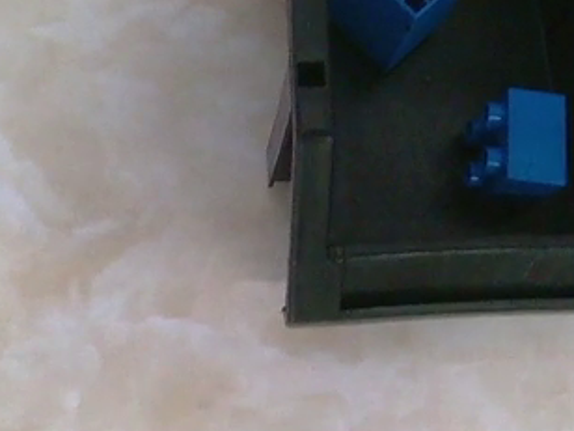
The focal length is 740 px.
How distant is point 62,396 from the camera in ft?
0.755

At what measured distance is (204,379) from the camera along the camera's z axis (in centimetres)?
23.6

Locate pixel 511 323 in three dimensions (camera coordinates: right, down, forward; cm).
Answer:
(7.6, 3.7, 25.3)

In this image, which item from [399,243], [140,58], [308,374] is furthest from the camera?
[140,58]

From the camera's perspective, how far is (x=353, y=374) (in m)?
0.242

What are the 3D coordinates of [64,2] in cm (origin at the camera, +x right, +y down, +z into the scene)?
(-8.2, -7.9, 26.6)

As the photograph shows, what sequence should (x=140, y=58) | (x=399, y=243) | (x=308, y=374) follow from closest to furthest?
1. (x=399, y=243)
2. (x=308, y=374)
3. (x=140, y=58)

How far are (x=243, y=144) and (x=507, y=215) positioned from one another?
96 millimetres

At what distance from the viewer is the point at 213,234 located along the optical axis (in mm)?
249

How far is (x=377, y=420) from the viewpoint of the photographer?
0.786 ft

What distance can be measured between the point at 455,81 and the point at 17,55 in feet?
0.525

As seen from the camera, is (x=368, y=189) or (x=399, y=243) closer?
(x=399, y=243)

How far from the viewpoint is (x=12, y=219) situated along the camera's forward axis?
0.243 meters

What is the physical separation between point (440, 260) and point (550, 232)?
68 mm

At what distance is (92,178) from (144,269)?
0.121 feet

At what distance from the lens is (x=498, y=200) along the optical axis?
0.856 feet

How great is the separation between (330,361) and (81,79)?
13.1cm

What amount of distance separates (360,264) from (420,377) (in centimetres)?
5.9

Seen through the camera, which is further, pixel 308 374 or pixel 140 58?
pixel 140 58

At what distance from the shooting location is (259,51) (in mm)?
270

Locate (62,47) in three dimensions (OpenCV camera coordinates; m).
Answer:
(-0.081, -0.061, 0.261)

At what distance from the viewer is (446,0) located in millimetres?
241
